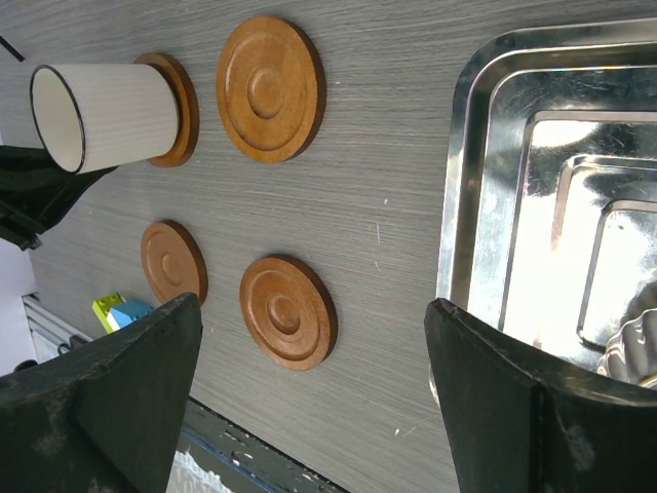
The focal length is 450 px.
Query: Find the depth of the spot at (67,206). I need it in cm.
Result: 42.3 cm
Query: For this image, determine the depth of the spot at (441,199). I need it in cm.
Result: 29.5 cm
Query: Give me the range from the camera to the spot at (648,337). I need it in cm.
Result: 19.4 cm
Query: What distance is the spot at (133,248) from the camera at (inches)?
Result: 21.8 in
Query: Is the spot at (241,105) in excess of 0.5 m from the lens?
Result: no
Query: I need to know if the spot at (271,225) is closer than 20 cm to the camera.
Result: no
